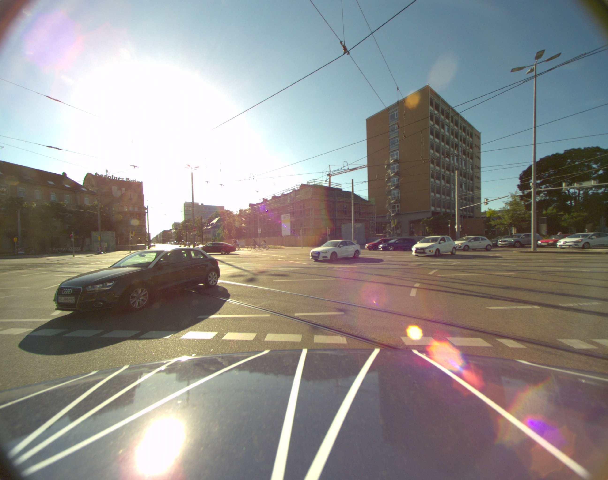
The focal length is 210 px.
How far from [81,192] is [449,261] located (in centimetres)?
8079

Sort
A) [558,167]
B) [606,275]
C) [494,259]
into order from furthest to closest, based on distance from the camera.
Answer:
1. [558,167]
2. [494,259]
3. [606,275]

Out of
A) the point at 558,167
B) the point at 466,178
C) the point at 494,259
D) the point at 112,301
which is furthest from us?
the point at 466,178

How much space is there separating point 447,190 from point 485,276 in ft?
205

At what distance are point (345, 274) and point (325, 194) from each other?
1588 inches

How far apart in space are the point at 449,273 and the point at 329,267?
5.76 m

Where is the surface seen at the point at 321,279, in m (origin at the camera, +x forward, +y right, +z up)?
(8.83, 0.67, -1.54)

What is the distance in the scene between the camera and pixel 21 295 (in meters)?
7.28

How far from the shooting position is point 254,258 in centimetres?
1918

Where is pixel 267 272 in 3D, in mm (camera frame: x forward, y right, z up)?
(10952, -1942, -1538)

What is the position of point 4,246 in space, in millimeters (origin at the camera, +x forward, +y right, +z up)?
(42773, -60186, -862)

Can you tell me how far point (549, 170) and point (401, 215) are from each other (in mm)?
34742

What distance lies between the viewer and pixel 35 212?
42863mm

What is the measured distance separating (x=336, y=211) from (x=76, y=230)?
59045 millimetres

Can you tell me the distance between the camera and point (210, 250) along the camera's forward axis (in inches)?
962

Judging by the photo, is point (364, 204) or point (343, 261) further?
point (364, 204)

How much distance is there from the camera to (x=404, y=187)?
57408mm

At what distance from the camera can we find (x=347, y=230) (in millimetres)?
40844

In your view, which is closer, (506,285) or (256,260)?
(506,285)

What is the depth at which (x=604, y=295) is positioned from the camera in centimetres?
561

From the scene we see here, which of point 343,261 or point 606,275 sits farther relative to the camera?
point 343,261

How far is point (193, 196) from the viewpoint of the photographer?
3572 centimetres

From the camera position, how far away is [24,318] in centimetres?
499
